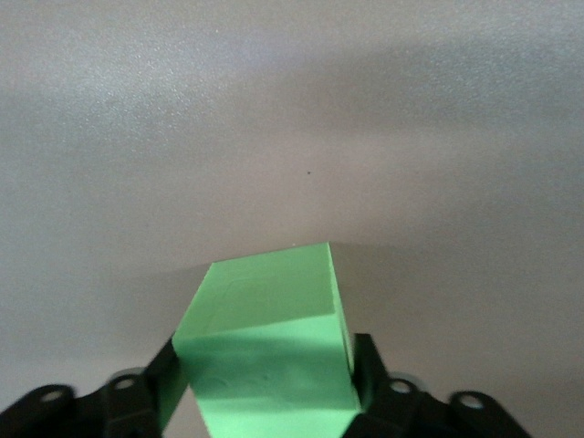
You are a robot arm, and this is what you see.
Tell the distance of the fingers tips to the green block seen at 260,341.
(A) 11 mm
(B) 22 mm
(C) 46 mm
-> (C)
